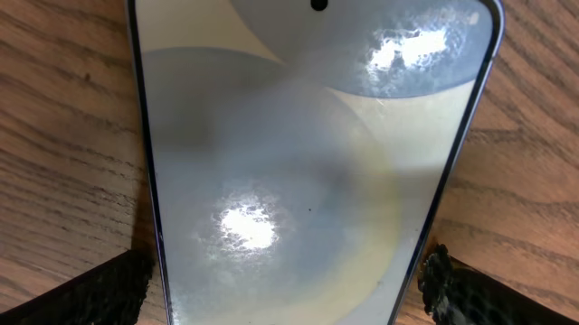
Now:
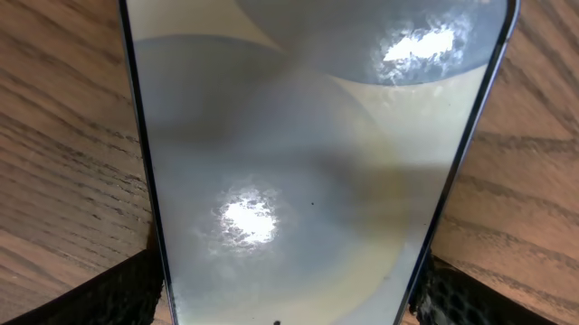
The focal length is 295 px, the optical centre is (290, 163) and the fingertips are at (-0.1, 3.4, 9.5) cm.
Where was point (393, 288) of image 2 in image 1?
[386, 292]
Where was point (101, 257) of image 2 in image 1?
[74, 269]
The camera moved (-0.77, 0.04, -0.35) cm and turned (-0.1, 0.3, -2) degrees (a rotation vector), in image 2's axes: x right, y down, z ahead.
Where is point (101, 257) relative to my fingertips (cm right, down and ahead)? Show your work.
In image 1: (74, 269)
Lens distortion: small
With the camera's turn undone = (74, 269) rotated by (0.1, -0.3, 2) degrees = (68, 261)
Disparity in x = 68 - 101 = -33 px
Pixels from centre = 68 - 290 = -222 px
Depth = (focal length * move right - pixels from centre * move ahead) / disparity = (295 * (-0.77) - (-222) * (-0.35)) / (-33) = (-227.15 - 77.7) / (-33) = -304.85 / (-33) = 9.2 cm
Right of the camera = (x - centre x) * depth / focal length = (101 - 290) * 9.2 / 295 = -5.9 cm
Down from the camera = (y - centre y) * depth / focal length = (257 - 163) * 9.2 / 295 = 2.9 cm
Offset = (right, down, depth) - fingertips = (-5.9, 2.9, 9.2) - (-0.1, 3.4, 9.5) = (-5.8, -0.5, -0.3) cm
Between the fingers? no
